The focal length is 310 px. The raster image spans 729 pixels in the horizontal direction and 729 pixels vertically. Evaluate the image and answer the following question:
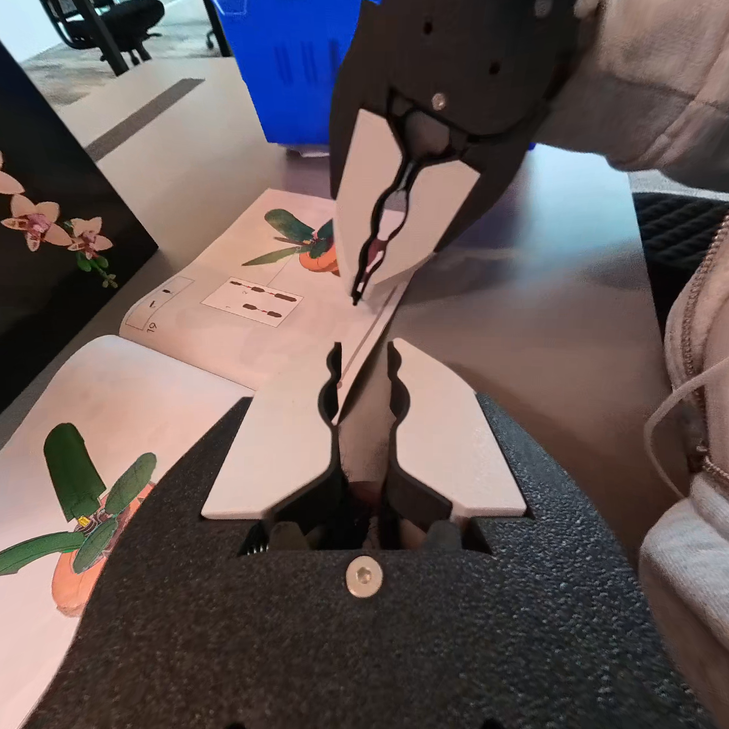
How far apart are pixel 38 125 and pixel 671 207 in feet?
1.633

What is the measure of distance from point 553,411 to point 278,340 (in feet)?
0.553

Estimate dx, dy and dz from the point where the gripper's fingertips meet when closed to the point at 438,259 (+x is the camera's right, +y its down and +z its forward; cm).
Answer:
(5.6, -7.1, 8.8)

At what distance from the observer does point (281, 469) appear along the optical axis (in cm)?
7.2

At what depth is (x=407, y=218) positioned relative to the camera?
162mm

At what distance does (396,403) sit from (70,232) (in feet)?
0.829

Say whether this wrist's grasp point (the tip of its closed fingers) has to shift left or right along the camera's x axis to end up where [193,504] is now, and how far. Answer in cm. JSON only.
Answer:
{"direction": "left", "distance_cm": 3.7}

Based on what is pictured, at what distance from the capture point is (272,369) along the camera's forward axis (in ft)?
0.633

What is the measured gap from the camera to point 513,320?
198 mm

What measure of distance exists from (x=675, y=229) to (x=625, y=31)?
203 mm

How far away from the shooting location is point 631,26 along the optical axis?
0.152m

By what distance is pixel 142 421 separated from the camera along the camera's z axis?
7.04 inches

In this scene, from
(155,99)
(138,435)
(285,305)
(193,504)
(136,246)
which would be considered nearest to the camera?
(193,504)

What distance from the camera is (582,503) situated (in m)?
0.064

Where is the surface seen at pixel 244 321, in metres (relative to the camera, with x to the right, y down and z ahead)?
(-0.084, -0.030, 0.215)

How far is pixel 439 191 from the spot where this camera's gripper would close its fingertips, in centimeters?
8.6

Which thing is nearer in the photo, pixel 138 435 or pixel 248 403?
pixel 248 403

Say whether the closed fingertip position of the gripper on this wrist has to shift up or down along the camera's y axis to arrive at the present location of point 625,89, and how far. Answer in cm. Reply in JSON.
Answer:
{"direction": "up", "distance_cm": 14.0}

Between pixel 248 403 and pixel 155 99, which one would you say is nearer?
pixel 248 403

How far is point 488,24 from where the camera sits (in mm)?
117

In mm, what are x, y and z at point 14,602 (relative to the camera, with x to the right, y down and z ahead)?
(-160, 109, 140)

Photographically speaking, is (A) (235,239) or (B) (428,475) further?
(A) (235,239)

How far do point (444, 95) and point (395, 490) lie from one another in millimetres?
158

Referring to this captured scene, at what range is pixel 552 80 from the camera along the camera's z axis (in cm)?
12.7

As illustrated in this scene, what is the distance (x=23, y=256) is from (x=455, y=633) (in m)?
0.281

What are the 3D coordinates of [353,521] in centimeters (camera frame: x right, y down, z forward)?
(-0.5, 7.5, 14.7)

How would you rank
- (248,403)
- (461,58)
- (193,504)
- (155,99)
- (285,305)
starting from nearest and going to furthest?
(193,504), (248,403), (461,58), (285,305), (155,99)
